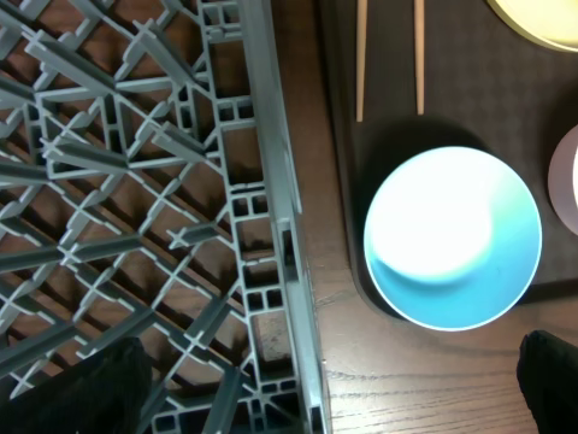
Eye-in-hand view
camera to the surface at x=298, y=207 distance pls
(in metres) About 0.282 m.
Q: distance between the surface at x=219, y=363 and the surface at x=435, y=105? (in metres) Around 0.246 m.
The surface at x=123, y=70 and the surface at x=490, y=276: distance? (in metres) I get 0.293 m.
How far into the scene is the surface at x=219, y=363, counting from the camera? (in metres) It's about 0.285 m away.
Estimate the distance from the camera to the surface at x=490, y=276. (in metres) I'd estimate 0.261 m.
